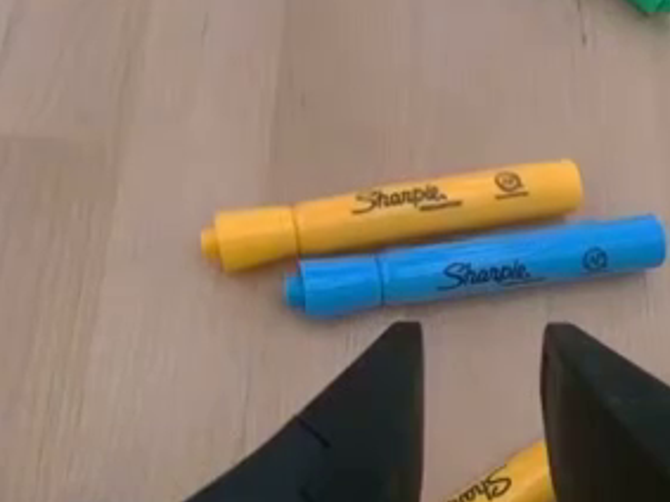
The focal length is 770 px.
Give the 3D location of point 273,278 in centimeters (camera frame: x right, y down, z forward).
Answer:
(-1.8, 0.8, 24.3)

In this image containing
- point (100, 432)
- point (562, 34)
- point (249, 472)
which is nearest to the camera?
point (249, 472)

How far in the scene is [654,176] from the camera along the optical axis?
0.264 meters

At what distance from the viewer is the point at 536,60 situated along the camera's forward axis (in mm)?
281

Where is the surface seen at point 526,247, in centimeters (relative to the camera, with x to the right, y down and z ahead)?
(5.8, -0.1, 22.9)

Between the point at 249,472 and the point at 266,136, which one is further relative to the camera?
the point at 266,136

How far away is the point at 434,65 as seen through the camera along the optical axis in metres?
0.278

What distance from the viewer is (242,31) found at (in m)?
0.280

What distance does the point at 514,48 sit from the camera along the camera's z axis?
11.11 inches

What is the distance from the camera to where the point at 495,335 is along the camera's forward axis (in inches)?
9.44

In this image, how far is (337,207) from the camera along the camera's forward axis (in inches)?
9.28

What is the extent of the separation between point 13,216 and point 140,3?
9.1 cm

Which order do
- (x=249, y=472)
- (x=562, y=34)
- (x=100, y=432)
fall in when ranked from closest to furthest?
(x=249, y=472)
(x=100, y=432)
(x=562, y=34)

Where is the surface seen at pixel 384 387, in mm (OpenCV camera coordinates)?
(6, 15, 84)

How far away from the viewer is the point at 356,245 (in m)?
0.240

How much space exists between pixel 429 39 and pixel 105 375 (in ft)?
0.528

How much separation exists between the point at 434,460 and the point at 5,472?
11.9cm

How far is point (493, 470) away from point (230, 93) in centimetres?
15.1

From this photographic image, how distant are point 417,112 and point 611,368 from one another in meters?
0.192

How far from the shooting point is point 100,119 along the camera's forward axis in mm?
263

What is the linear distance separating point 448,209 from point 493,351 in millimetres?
46

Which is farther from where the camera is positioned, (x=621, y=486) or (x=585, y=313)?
(x=585, y=313)

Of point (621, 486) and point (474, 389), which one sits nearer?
point (621, 486)
